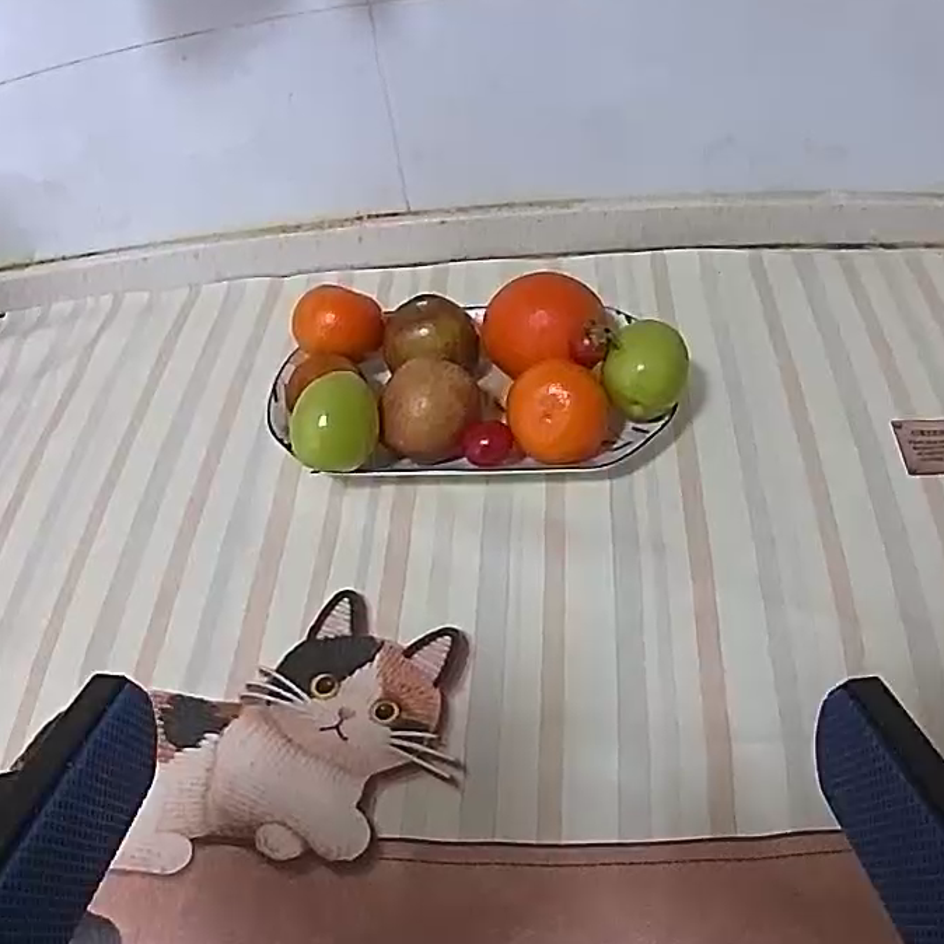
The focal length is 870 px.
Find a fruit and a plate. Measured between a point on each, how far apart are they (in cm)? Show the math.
Fruit: pixel (555, 406), depth ≈ 51.3 cm
Plate: pixel (632, 437), depth ≈ 54.8 cm
Difference in the image plane ≈ 5.5 cm
Depth difference = 54.8 - 51.3 = 3.5 cm
Total distance = sqrt(difference in the image plane^2 + depth difference^2) = sqrt(5.5^2 + 3.5^2) = 6.5 cm
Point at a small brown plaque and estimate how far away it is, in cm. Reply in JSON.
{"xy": [936, 444], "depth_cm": 53.3}
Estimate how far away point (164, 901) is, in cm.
38.4
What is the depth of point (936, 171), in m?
0.64
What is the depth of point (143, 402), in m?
0.65
